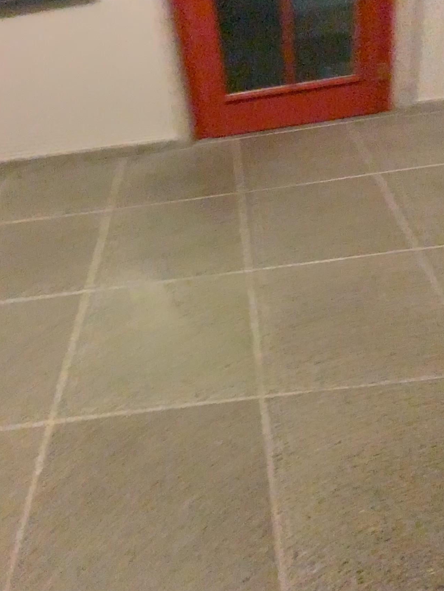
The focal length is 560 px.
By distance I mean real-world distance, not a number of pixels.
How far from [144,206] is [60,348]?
41.2 inches

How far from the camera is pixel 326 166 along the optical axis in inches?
115

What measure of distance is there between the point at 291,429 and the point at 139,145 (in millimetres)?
2312

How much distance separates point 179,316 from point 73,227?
97 centimetres

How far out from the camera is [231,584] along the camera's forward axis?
4.30 ft

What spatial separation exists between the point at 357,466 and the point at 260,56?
2.45 meters

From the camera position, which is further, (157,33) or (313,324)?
(157,33)

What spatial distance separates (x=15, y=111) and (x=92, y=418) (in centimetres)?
220

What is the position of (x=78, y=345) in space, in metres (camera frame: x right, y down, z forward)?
(-0.53, 0.18, 2.07)

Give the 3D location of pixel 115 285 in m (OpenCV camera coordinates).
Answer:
(-0.44, -0.04, 2.34)

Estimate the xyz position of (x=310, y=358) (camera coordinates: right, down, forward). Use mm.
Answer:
(295, 211, 1857)

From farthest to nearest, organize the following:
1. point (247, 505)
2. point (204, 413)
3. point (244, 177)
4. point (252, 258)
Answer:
point (244, 177), point (252, 258), point (204, 413), point (247, 505)

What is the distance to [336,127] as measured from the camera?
129 inches

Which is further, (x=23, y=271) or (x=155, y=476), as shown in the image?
(x=23, y=271)

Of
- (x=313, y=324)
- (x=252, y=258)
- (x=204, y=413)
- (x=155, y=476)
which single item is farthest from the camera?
(x=252, y=258)

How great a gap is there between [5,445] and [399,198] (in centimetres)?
195

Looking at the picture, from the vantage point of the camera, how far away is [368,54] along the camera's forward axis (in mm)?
3098

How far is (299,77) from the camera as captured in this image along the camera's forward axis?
3216 mm

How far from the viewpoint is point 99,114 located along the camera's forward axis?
10.7 ft

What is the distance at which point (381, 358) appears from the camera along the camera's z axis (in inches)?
71.0

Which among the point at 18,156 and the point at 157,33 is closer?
the point at 157,33

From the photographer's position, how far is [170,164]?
3.22m

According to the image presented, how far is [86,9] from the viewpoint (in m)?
2.94
